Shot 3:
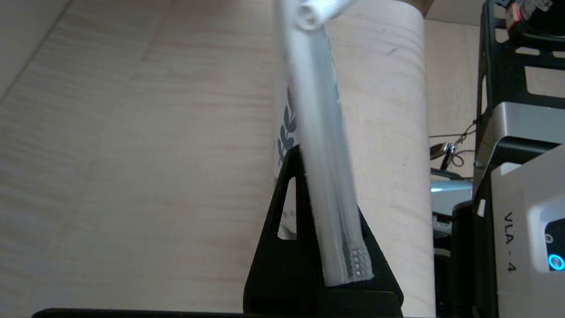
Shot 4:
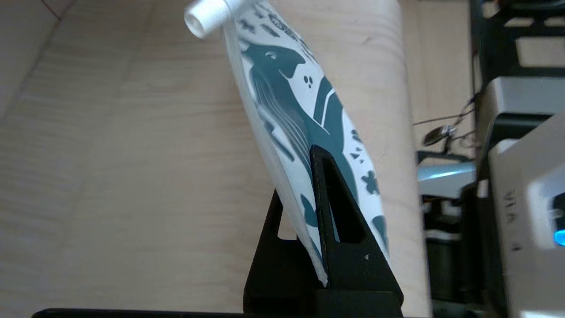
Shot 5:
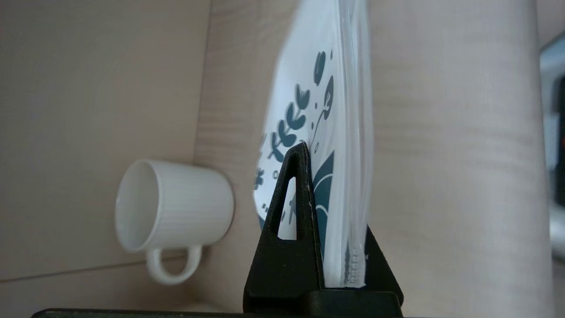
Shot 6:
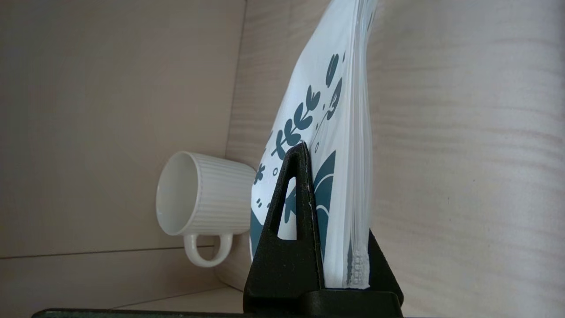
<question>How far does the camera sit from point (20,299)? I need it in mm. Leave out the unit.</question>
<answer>258</answer>
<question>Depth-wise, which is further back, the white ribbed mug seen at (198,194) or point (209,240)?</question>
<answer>point (209,240)</answer>
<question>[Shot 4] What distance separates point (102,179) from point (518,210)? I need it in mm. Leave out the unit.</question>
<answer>386</answer>
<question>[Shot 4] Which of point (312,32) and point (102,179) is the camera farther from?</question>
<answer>point (312,32)</answer>
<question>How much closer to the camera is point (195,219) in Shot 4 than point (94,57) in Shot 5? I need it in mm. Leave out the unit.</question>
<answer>103</answer>
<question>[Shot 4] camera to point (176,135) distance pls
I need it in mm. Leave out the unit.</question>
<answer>241</answer>
